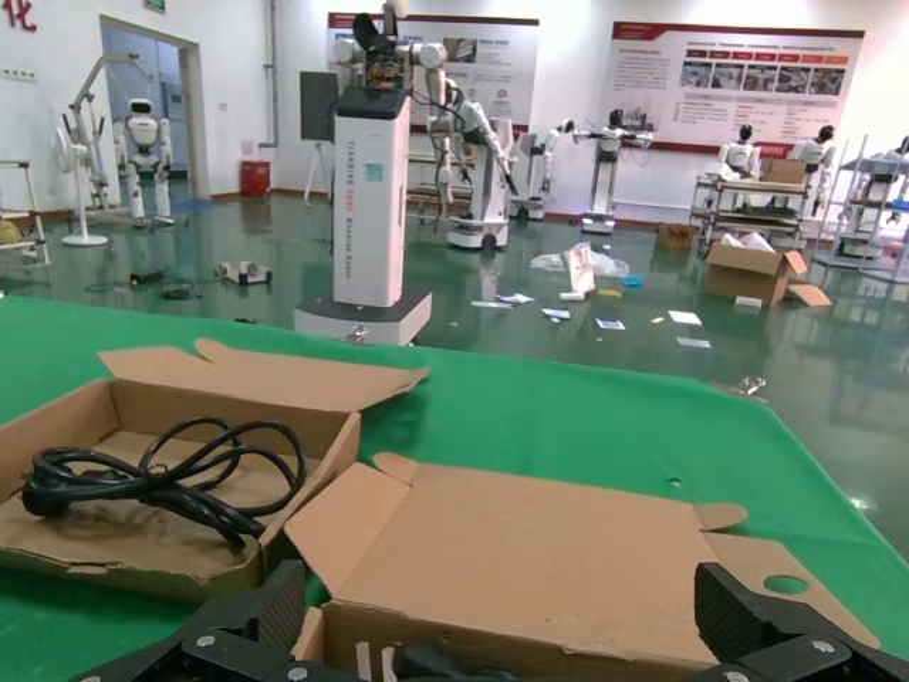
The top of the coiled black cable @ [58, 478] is 46 millimetres above the table.
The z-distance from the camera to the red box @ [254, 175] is 6761 millimetres.
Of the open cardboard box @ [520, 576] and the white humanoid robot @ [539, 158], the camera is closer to the open cardboard box.
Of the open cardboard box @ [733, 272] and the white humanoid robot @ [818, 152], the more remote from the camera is the white humanoid robot.
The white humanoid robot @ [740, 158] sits 5664 millimetres from the camera.
